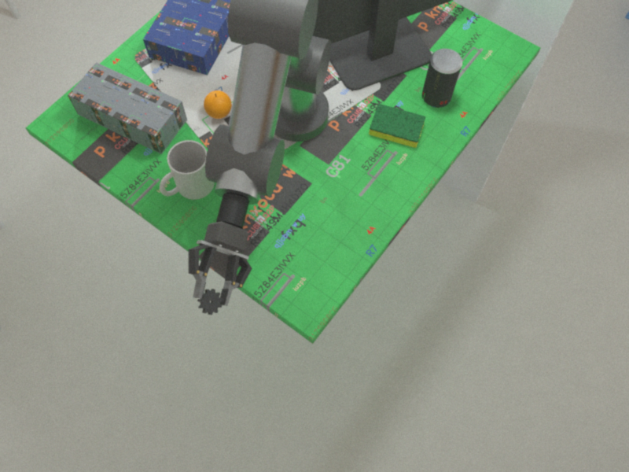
The box at (128, 108) lies at a distance from the can at (441, 77) of about 2.1 ft.
Taking depth into account, the spot at (316, 80) and the spot at (455, 200) are 3.9 ft apart.
The gear at (214, 301) appears at a camera distance of 3.6 ft.
The picture puts the sponge at (397, 125) at a depth of 4.5 ft.
